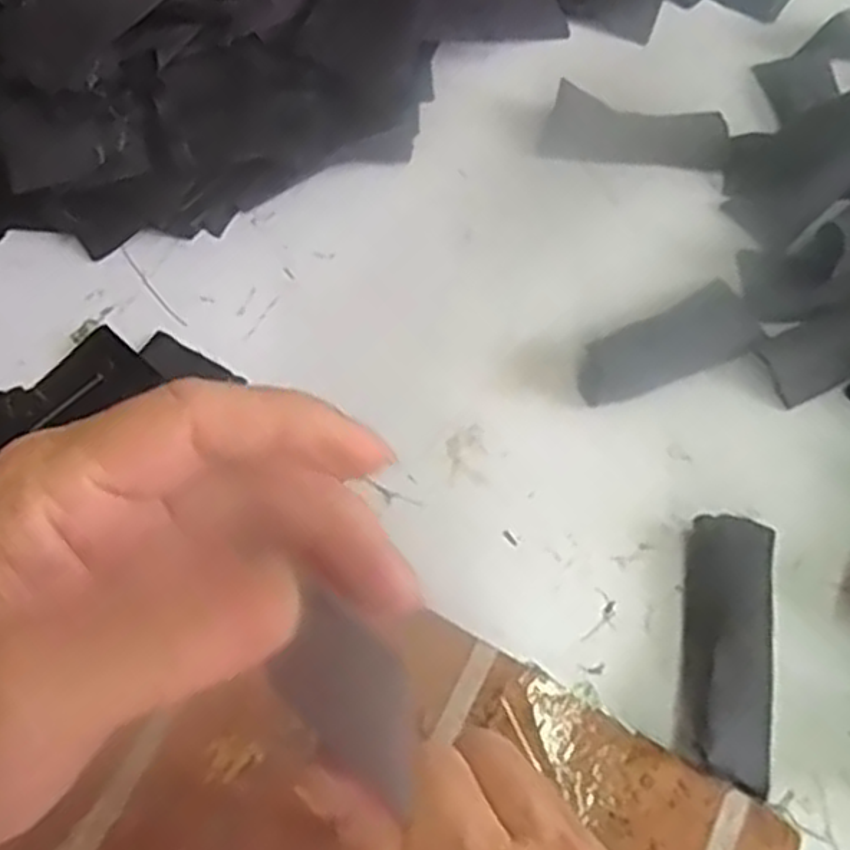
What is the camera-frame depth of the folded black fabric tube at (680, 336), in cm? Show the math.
Edges: (578, 391), (748, 308)
Physical size across the view ≈ 9.6 cm
Size in the image = √((748 − 578)² + (391 − 308)²) = 189 px
Focal length ≈ 960 px
Depth = focal length × physical size / size in the image = 960 × 9.6 / 189 = 48.8 cm
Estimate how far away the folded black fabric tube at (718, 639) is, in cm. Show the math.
Edges: (731, 516), (722, 779)
Physical size across the view ≈ 11.0 cm
Size in the image = √((731 − 722)² + (779 − 516)²) = 263 px
Depth = focal length × physical size / size in the image = 960 × 11.0 / 263 = 40.2 cm
